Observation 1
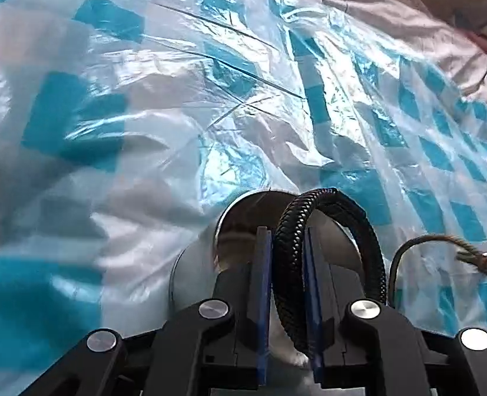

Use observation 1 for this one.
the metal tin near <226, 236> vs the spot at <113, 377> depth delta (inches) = 4.0
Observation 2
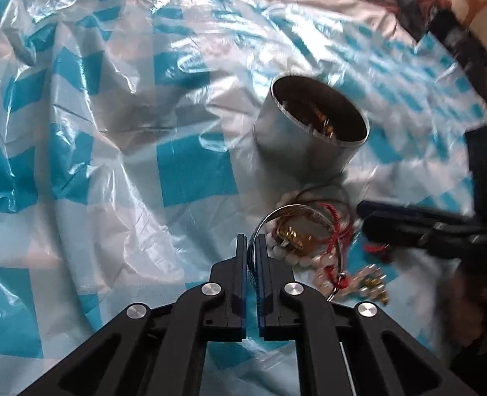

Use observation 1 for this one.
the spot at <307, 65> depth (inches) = 15.1
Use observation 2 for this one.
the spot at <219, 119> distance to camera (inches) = 7.9
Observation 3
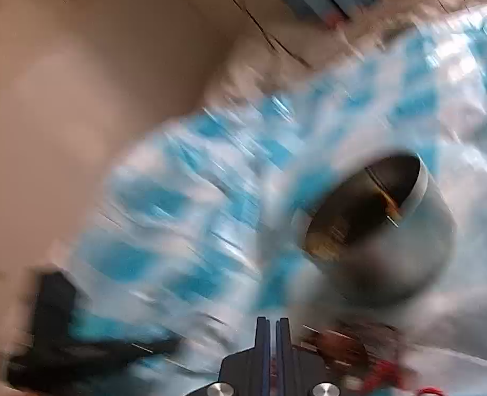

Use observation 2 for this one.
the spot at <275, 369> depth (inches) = 4.2
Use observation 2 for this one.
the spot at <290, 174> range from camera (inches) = 7.9
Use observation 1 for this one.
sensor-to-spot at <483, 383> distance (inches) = 2.0
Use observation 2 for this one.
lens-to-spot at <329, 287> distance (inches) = 6.1
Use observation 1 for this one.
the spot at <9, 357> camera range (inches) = 4.9
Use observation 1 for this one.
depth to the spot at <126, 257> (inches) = 6.9
